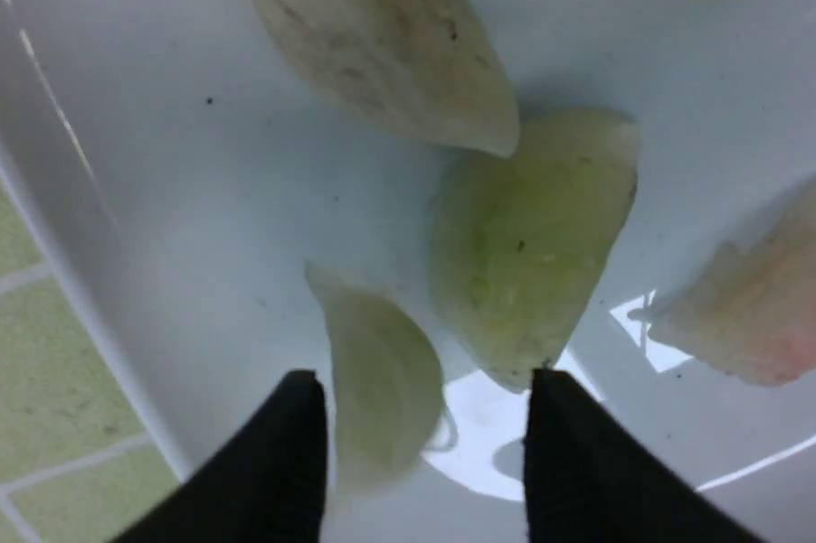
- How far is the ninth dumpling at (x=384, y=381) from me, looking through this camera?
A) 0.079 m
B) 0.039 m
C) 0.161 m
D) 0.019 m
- C) 0.161 m
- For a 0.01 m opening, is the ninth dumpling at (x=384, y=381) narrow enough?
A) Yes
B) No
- B) No
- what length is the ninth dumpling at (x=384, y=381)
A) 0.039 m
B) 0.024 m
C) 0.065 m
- A) 0.039 m
